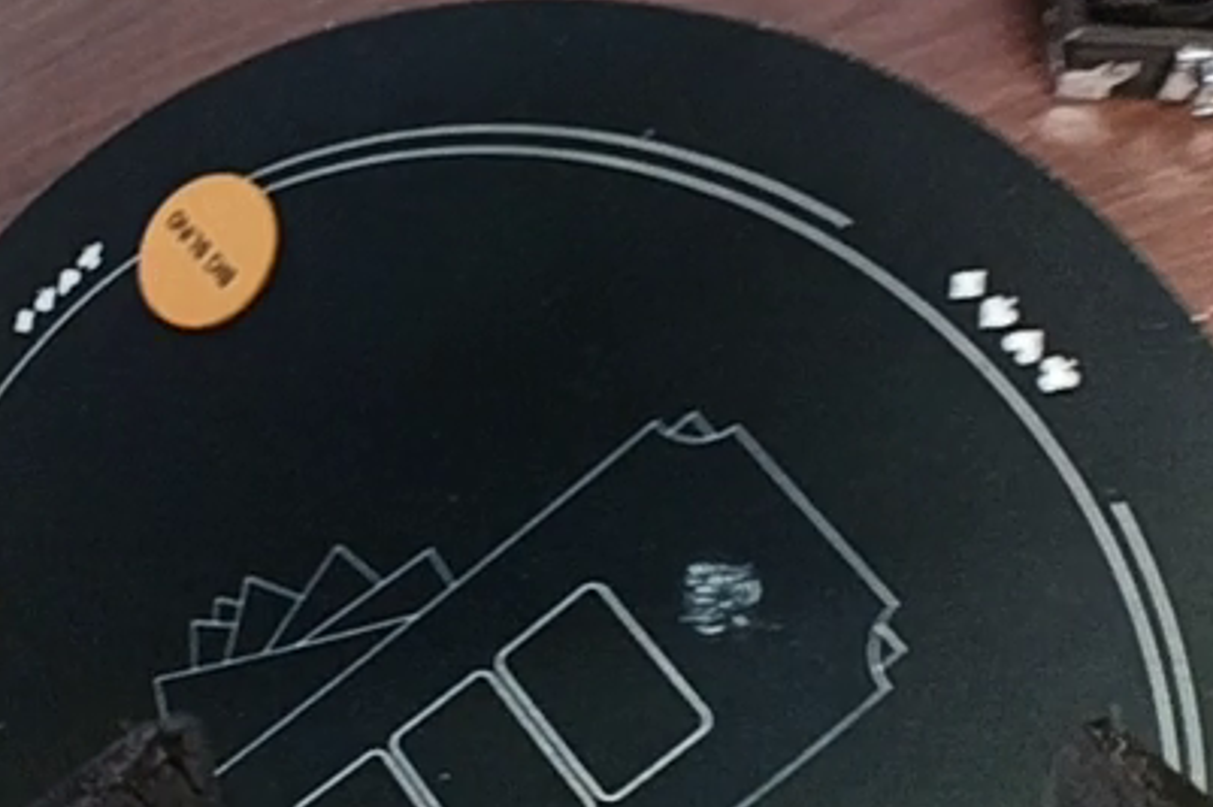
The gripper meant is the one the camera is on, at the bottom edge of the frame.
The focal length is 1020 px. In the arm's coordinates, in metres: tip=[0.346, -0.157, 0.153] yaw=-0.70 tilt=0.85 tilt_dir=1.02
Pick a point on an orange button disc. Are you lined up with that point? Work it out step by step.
Orange button disc: at (207, 252)
Where the gripper would land, going straight down: (735, 729)
Gap right in the image ~ -0.152 m
Gap up in the image ~ 0.129 m
Image right, in the arm's axes = (cos(yaw), sin(yaw)) = (cos(-0.70), sin(-0.70)) = (0.765, -0.644)
Image up, in the arm's axes = (-sin(yaw), cos(yaw)) = (0.644, 0.765)
Move = gap right * image right + gap up * image up = -0.152 * (0.765, -0.644) + 0.129 * (0.644, 0.765) = (-0.033, 0.197) m
Goal = tip + move = (0.346, -0.157) + (-0.033, 0.197) = (0.313, 0.040) m
Length of the move = sqrt((-0.033)**2 + 0.197**2) = 0.200 m
Lined up (within 0.02 m)? 0.200 >= 0.02, so no
